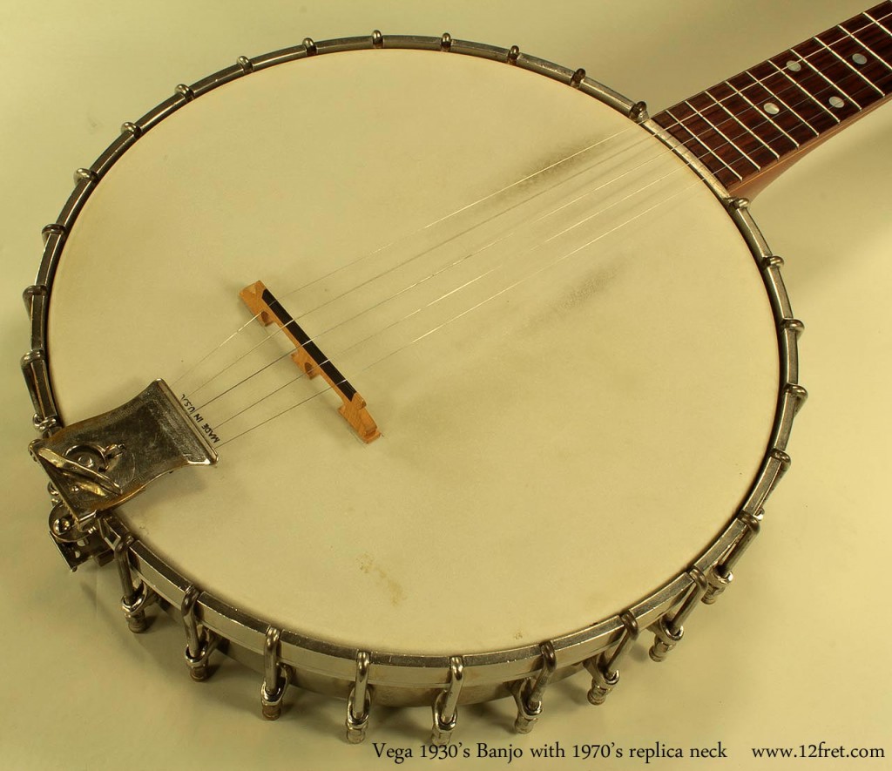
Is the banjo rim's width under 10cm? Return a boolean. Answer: false
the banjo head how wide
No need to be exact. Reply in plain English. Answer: That'd be about 30cm.
